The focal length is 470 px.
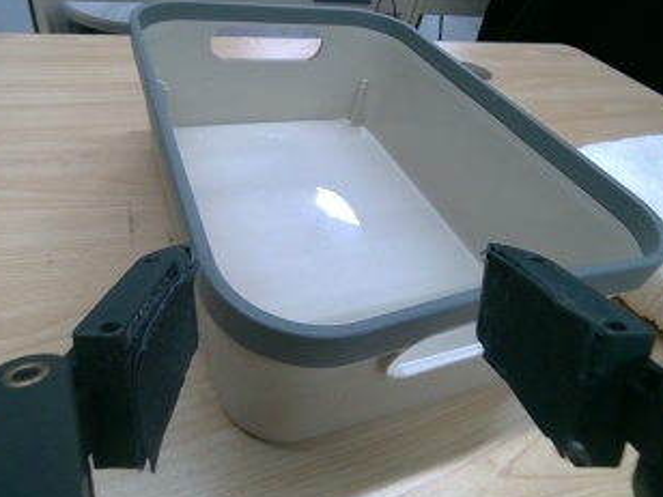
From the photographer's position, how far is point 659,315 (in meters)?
0.28

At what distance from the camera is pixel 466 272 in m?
0.29

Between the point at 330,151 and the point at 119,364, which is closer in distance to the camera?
the point at 119,364

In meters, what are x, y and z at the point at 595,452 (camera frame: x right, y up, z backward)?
(0.040, -0.031, -0.075)

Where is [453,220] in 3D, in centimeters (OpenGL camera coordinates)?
(7.8, 1.8, -31.2)

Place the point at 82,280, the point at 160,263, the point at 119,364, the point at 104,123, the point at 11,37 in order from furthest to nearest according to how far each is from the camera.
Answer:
the point at 11,37
the point at 104,123
the point at 82,280
the point at 160,263
the point at 119,364

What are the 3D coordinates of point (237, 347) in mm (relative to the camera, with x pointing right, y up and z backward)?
(-30, -31, -146)

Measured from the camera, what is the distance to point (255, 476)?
18.0cm

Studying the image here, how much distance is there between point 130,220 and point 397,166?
0.20 m

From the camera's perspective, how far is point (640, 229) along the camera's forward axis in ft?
0.69

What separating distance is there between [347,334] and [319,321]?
0.377ft

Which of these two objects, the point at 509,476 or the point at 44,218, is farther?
the point at 44,218

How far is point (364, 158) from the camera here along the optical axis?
361mm

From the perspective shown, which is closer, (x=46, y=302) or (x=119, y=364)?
(x=119, y=364)

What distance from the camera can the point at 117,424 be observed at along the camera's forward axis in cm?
6.6

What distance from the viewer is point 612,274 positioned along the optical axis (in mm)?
177

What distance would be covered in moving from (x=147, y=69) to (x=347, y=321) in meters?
0.16

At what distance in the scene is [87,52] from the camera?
0.41 metres

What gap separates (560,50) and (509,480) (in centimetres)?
65.3

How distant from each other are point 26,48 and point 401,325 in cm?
43.8

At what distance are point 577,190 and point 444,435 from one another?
0.13 m

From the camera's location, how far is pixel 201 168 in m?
0.31

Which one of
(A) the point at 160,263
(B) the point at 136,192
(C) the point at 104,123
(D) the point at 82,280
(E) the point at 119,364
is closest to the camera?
(E) the point at 119,364
